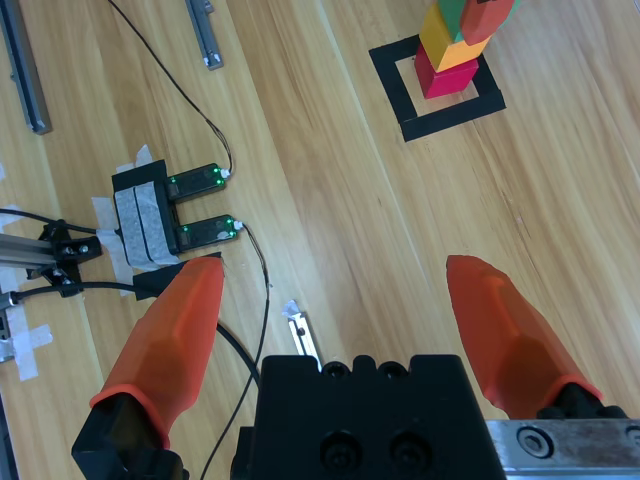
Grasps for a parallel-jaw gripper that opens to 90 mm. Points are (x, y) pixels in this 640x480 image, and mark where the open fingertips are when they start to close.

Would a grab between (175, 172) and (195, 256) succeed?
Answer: Yes

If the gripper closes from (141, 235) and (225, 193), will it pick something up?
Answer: No

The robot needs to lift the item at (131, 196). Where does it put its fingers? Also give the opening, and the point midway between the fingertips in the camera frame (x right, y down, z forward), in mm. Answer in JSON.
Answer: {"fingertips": [[169, 171], [193, 259]], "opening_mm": 90, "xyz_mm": [-132, -32, 374]}

